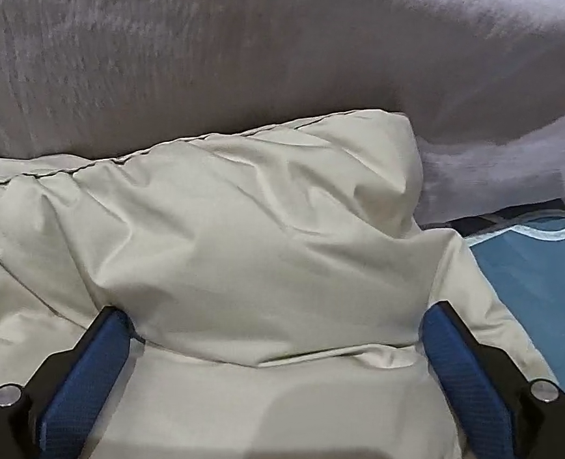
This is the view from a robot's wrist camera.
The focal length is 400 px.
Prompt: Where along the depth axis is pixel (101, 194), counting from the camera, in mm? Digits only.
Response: 110

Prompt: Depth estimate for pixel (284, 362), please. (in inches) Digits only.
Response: 4.5

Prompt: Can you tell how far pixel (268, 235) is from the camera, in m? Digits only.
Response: 0.101

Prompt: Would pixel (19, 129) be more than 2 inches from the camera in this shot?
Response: yes

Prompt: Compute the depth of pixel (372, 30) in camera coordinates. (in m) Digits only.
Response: 0.122

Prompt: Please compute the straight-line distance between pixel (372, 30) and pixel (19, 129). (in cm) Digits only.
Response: 14.1

